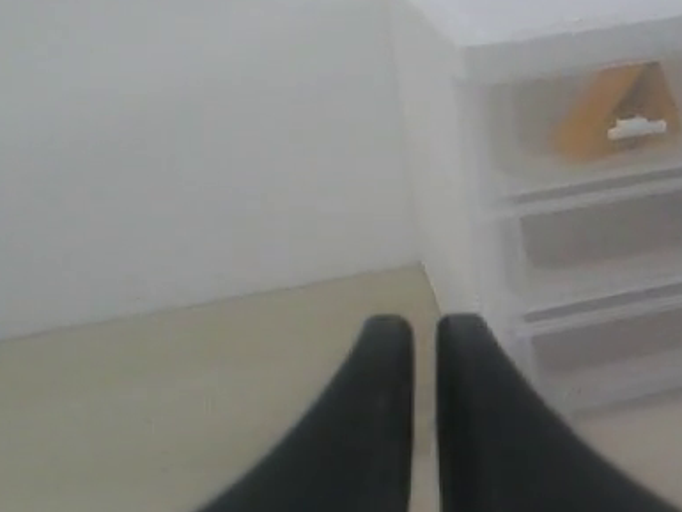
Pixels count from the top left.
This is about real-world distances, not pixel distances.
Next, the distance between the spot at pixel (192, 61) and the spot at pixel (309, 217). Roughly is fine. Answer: Looks like 16 cm.
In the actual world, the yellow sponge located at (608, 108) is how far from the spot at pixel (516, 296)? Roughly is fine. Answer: Roughly 12 cm.
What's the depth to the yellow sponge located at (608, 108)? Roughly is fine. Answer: 44 cm.
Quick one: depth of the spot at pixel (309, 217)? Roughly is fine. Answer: I'd say 72 cm.
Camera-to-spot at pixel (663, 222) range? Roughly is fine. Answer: 48 cm.
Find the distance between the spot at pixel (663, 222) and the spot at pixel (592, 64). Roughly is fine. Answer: ~12 cm
